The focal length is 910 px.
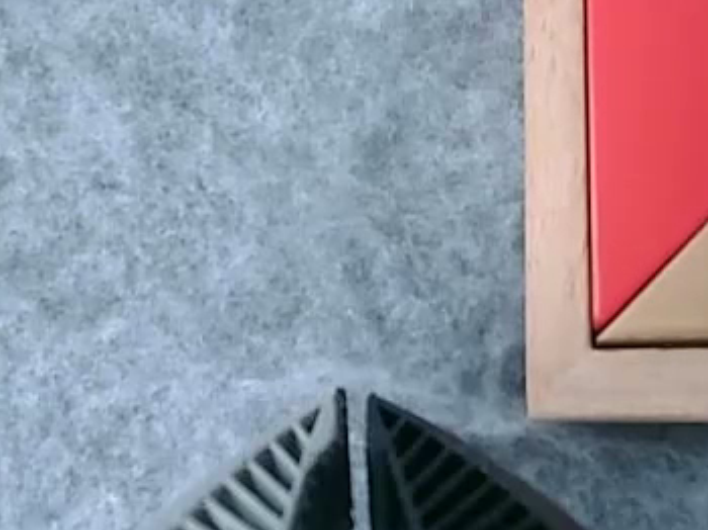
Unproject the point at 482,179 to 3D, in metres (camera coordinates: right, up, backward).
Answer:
(0.022, 0.015, -0.153)

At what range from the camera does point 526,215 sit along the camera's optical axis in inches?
5.90

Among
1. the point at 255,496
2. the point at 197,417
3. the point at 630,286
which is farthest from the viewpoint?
the point at 197,417

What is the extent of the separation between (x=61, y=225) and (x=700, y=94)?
0.113m

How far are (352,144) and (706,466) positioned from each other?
0.260 ft

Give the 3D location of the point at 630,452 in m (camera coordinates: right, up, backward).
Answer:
(0.042, -0.029, -0.136)

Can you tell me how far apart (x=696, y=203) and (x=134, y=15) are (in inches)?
4.32

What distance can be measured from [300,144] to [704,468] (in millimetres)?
87

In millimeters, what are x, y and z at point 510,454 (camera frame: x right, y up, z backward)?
(25, -30, -141)

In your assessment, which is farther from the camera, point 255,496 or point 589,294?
point 589,294

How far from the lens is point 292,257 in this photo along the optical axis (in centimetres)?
15.9

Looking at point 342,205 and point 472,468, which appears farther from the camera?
point 342,205

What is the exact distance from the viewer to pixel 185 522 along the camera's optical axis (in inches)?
4.00

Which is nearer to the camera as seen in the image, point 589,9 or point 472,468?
point 472,468

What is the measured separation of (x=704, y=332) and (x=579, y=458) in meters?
0.028

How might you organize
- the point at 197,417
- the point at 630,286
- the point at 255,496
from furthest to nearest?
the point at 197,417
the point at 630,286
the point at 255,496

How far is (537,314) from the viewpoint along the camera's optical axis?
13.6 cm

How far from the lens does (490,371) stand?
145 millimetres

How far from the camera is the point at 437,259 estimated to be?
0.152 m

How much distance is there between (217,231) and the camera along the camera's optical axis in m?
0.164

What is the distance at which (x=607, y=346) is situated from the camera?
0.435 ft

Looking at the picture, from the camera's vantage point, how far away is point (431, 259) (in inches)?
6.00
